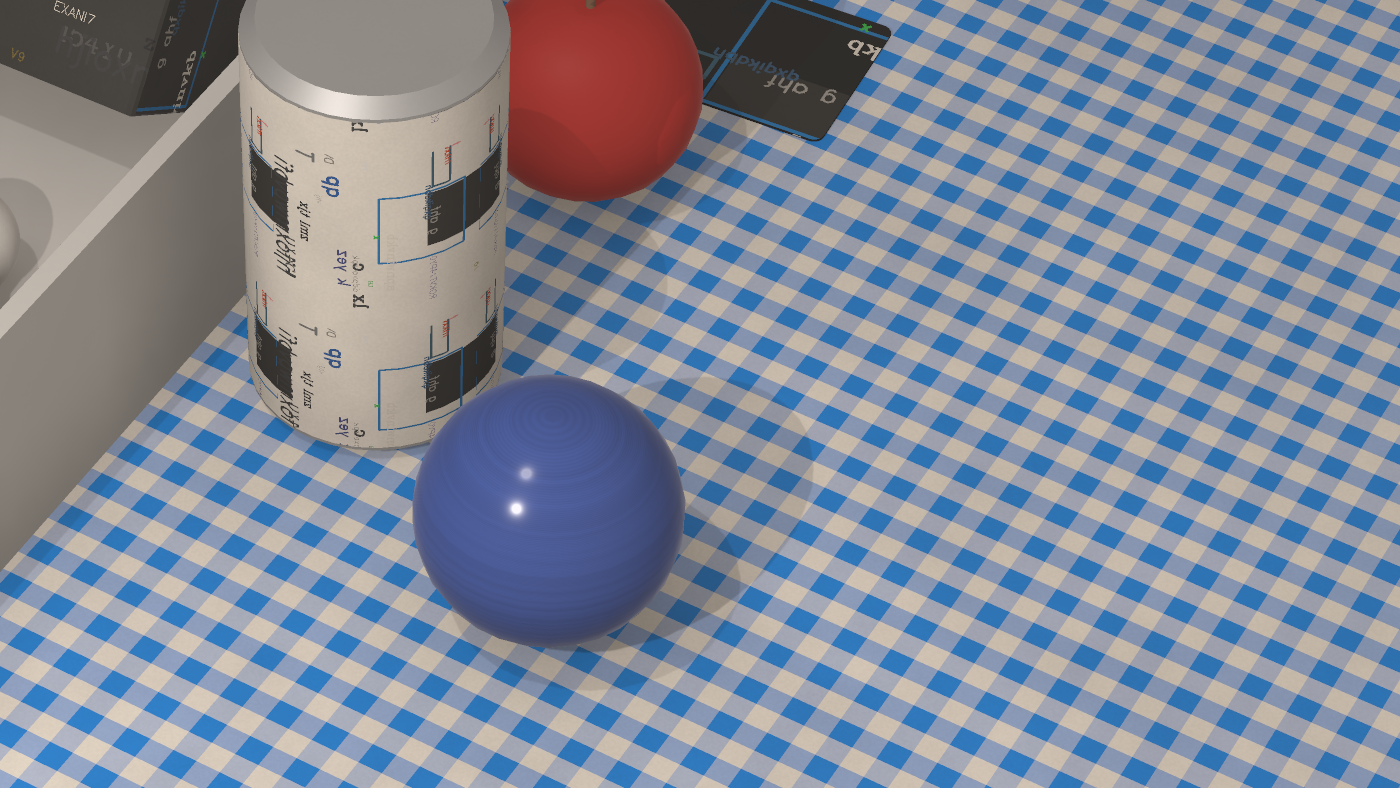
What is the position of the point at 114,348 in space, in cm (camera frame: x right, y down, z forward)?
(-14.8, -1.1, 111.9)

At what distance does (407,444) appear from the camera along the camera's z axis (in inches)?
44.77

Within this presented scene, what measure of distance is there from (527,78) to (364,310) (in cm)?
10.3

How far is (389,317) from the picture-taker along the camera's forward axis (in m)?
1.103

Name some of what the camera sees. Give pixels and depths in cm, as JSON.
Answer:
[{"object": "can", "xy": [374, 211], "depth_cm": 107.7}, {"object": "card", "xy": [781, 59], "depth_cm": 125.5}]

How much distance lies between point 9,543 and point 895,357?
0.239m

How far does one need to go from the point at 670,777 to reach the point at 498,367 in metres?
0.136

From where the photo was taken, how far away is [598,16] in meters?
1.177

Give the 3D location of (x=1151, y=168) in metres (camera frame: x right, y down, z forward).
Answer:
(0.125, -0.063, 1.232)

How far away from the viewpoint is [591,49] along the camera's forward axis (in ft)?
3.843

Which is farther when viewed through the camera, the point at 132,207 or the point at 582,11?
the point at 582,11

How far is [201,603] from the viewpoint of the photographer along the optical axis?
1.103m

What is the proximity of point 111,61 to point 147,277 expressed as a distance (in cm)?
7.8

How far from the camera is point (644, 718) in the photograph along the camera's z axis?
1.084 metres

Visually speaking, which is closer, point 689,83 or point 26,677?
point 26,677

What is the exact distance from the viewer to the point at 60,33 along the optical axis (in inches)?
46.23

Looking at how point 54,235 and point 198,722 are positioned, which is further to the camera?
point 54,235

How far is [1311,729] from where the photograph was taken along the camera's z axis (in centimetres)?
109.2
